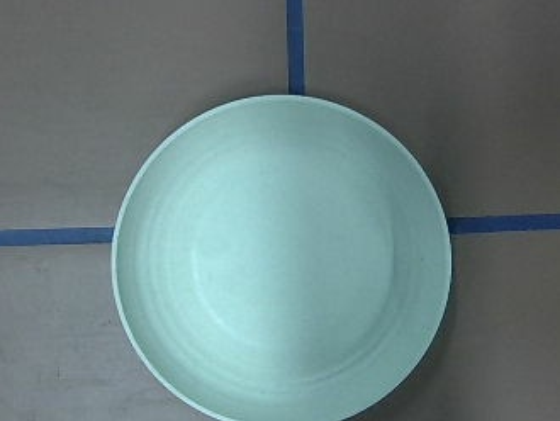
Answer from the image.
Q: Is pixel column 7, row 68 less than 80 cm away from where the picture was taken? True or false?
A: true
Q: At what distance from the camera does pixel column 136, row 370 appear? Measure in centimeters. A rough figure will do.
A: About 49 cm.
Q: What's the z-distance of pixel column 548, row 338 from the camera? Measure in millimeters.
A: 493 mm or so.
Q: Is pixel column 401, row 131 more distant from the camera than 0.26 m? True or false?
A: true
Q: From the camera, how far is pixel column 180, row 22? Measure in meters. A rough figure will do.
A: I'd estimate 0.48 m.
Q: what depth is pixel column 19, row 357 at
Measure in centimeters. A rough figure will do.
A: Its depth is about 49 cm.
